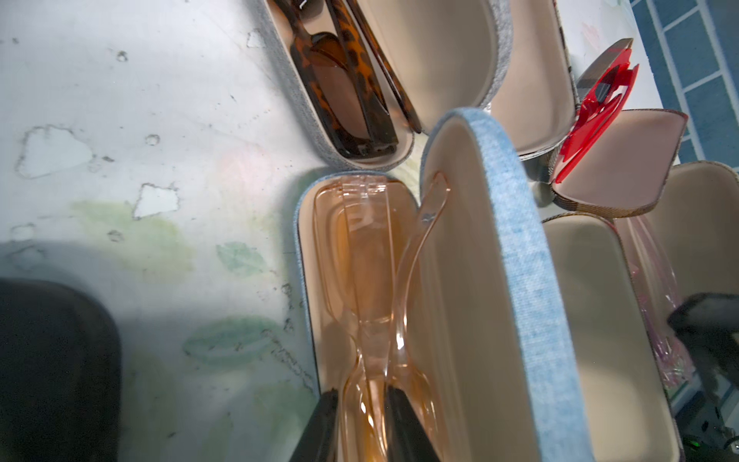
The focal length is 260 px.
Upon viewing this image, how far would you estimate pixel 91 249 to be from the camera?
0.096m

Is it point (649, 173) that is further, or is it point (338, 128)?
point (649, 173)

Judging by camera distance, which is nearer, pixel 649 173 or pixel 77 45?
pixel 77 45

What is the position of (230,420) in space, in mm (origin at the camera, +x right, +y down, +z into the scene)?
(-53, 67, 105)

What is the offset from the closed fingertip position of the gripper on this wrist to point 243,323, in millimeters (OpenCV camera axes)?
(-52, -18, 17)

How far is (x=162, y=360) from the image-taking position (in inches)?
3.92

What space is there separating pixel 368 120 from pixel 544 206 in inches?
6.84

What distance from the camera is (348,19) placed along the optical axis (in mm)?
118

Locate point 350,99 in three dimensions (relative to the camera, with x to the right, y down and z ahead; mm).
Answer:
(-6, -66, 125)

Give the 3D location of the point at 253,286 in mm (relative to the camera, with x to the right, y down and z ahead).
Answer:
(-49, 17, 117)

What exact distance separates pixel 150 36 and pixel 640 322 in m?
0.293

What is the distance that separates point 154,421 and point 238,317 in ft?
0.141

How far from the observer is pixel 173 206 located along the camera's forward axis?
10.9 centimetres

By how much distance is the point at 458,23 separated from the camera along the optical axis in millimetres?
103

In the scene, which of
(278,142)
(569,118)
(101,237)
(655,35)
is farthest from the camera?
(655,35)

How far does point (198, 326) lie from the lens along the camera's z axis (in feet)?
0.348

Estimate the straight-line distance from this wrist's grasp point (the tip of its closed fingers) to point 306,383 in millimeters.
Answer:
36

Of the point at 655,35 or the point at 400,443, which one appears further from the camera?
the point at 655,35

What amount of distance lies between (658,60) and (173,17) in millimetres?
629

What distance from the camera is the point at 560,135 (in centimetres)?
15.7

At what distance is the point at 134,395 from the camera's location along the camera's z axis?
9.5 centimetres

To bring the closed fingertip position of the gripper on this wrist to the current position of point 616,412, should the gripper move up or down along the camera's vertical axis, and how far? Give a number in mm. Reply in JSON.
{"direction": "down", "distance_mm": 47}

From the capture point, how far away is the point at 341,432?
10.0 centimetres

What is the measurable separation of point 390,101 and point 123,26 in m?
0.120

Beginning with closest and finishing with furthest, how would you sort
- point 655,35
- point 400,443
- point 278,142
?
point 400,443 < point 278,142 < point 655,35

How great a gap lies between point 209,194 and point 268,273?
0.042 metres

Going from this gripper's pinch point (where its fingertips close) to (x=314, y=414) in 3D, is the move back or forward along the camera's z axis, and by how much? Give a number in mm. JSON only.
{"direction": "back", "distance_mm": 17}
